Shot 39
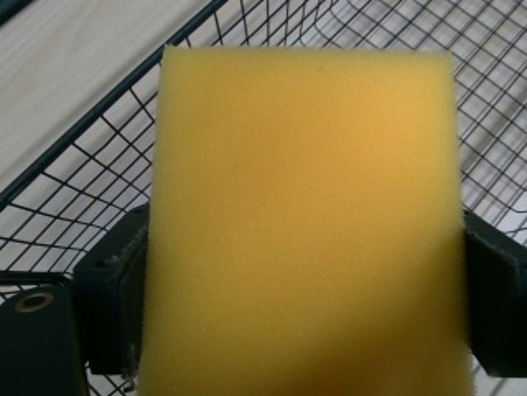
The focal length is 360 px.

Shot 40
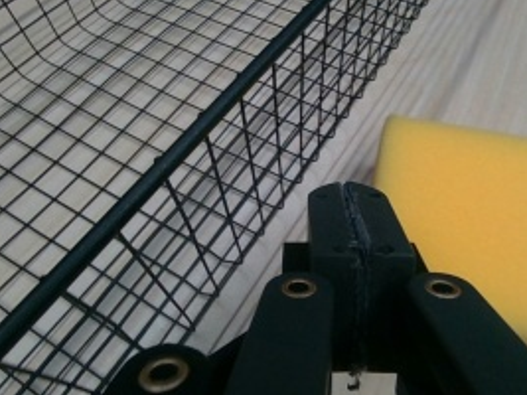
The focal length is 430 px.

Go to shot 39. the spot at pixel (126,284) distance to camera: 6.6 centimetres
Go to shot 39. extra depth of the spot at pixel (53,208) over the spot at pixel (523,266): 11.4 centimetres
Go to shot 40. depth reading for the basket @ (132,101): 19.8 centimetres
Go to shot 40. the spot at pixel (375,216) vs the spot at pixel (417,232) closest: The spot at pixel (375,216)
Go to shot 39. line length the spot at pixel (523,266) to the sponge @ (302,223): 4.1 centimetres
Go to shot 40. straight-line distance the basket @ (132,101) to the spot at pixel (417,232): 13.8 centimetres
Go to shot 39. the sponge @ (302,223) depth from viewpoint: 7.3 centimetres
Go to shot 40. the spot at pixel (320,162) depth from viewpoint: 17.5 centimetres
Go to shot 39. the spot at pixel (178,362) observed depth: 6.9 centimetres
